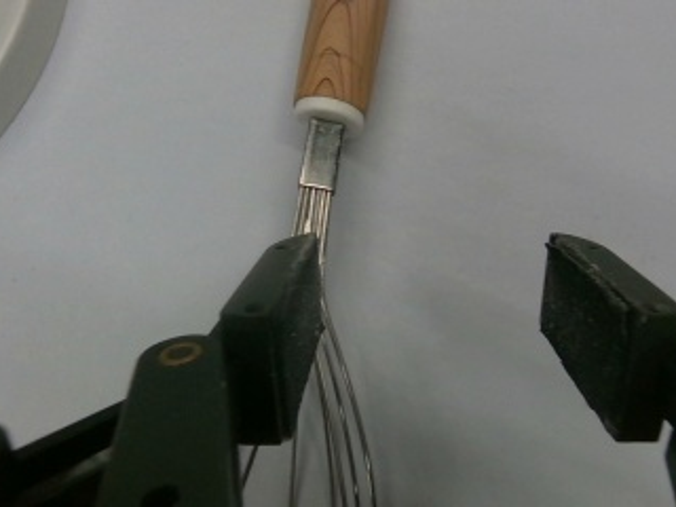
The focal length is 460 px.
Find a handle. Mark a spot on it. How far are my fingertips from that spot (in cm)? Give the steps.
Where the fingertips would meet: at (442, 288), depth ≈ 11.2 cm
Handle: at (343, 30), depth ≈ 12.9 cm
Forward = object depth - fingertip depth = 12.9 - 11.2 = 1.7 cm
Right of the fingertips ≈ -2.7 cm
Down from the fingertips ≈ -7.1 cm
Total distance = √(forward² + right² + down²) = √(1.7² + (-2.7)² + (-7.1)²) = 7.8 cm
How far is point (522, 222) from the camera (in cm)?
14.4
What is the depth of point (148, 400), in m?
0.060
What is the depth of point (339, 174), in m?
0.144
